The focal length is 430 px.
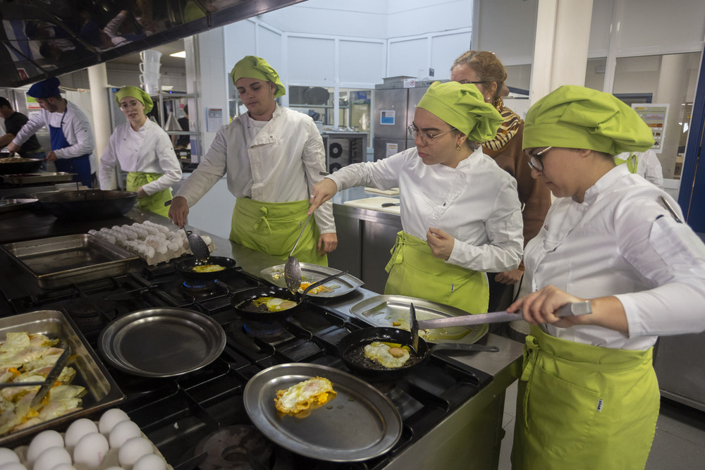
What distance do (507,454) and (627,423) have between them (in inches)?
49.0

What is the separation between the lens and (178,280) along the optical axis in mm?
1628

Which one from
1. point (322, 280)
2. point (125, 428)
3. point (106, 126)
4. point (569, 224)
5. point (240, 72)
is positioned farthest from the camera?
point (106, 126)

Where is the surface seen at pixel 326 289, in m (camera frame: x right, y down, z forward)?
(-0.09, 0.20, 1.58)

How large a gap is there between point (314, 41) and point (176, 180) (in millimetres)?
6186

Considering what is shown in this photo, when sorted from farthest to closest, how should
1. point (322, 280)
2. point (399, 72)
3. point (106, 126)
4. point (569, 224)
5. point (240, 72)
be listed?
1. point (399, 72)
2. point (106, 126)
3. point (240, 72)
4. point (322, 280)
5. point (569, 224)

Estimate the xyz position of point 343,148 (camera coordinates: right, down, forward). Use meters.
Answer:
(-0.13, -1.24, 6.20)

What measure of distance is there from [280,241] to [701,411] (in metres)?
2.51

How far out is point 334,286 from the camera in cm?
163

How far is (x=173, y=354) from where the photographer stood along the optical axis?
1094 millimetres

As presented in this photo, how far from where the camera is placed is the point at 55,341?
3.72ft

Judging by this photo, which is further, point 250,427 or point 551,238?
point 551,238

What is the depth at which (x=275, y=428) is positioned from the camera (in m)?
0.81

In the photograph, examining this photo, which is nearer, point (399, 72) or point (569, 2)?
point (569, 2)

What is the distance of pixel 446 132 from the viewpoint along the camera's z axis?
1.56 metres

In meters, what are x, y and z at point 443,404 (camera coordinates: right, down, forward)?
(0.19, 0.35, 0.91)

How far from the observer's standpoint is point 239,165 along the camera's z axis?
2.37 m

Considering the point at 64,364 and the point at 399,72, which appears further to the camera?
the point at 399,72

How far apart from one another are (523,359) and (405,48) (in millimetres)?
8665

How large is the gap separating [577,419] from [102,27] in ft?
7.30

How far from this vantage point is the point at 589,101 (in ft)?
3.47

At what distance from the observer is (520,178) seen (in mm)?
2178

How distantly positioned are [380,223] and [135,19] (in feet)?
7.02
